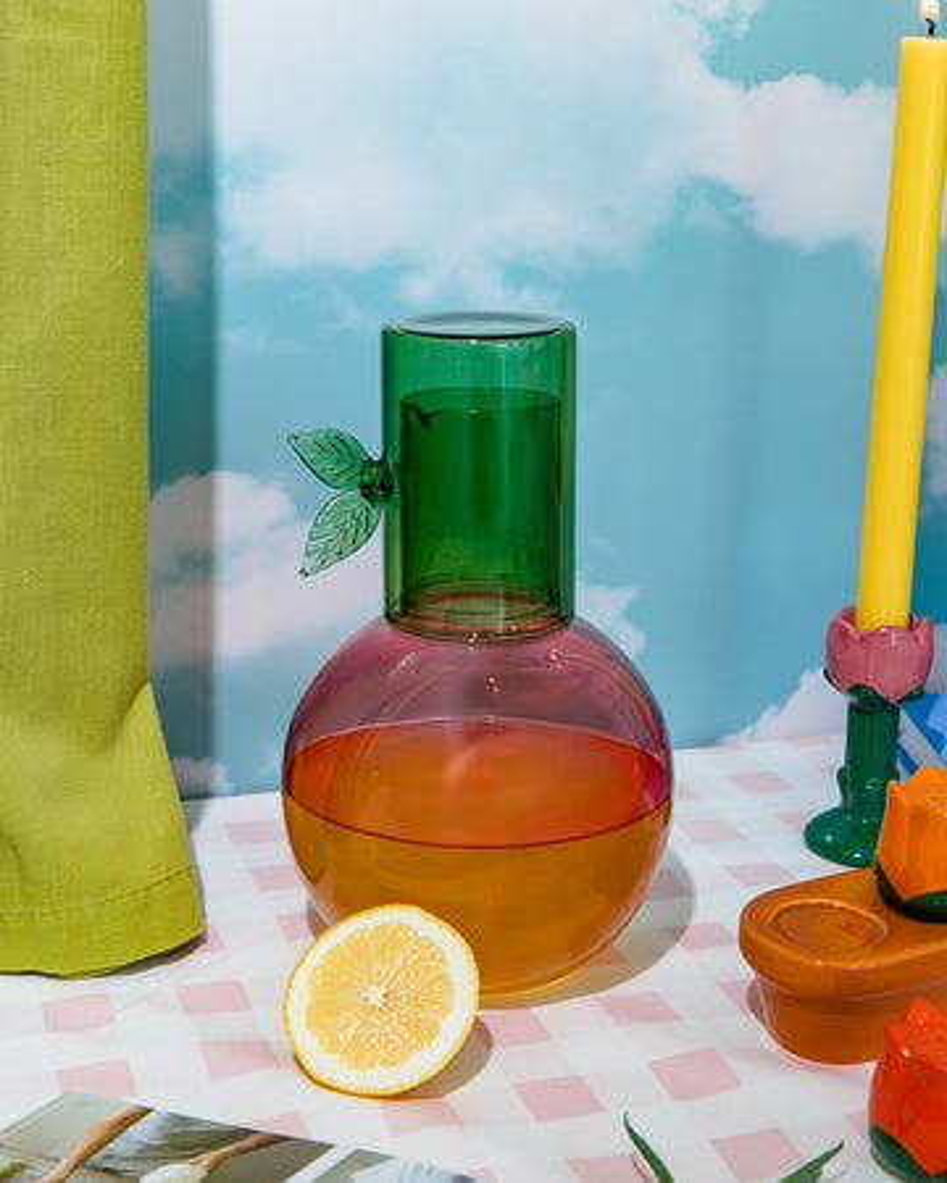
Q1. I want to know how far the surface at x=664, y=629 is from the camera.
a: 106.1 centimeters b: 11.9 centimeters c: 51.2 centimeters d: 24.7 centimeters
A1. a

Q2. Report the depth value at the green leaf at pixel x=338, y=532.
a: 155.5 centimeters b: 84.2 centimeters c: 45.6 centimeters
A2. b

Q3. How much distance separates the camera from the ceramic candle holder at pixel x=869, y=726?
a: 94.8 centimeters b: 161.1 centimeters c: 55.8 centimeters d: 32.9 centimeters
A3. a

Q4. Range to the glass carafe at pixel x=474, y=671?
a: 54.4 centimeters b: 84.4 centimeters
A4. b

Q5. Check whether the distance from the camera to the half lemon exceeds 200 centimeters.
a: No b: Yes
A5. a

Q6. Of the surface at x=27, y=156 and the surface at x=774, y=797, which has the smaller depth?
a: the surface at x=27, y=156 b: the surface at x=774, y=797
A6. a

